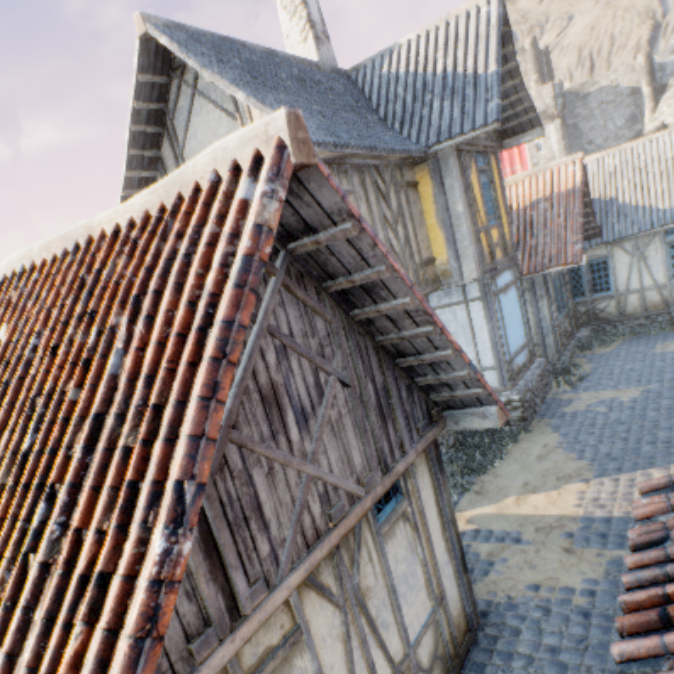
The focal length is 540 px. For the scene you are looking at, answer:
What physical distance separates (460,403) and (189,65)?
24.1 feet

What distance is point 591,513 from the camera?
9347mm

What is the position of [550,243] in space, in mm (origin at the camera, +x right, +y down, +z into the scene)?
(6451, -2704, 17880)

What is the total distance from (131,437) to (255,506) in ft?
3.83

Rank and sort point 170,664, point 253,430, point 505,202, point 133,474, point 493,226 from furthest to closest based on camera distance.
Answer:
point 505,202, point 493,226, point 253,430, point 170,664, point 133,474

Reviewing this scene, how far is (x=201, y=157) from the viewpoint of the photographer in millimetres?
3834

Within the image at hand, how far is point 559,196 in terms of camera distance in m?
18.5

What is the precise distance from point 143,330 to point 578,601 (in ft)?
22.8

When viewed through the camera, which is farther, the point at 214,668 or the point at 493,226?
the point at 493,226

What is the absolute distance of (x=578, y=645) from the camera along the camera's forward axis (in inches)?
252

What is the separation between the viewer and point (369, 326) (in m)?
5.22

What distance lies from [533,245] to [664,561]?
16390 mm

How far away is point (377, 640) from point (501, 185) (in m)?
13.8

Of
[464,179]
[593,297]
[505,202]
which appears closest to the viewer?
[464,179]

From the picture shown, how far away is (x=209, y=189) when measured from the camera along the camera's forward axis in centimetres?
369

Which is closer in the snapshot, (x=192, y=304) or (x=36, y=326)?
(x=192, y=304)

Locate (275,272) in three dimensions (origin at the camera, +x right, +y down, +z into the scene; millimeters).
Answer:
(-479, -464, 4196)

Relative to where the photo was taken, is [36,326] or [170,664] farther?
[36,326]

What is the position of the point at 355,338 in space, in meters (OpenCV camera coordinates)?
(0.15, 0.04, 5.11)

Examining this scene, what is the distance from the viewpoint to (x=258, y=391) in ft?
12.6

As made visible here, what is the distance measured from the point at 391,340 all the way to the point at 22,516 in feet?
11.4

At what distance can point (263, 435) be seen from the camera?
12.5 ft

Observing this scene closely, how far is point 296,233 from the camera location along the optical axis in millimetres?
4272
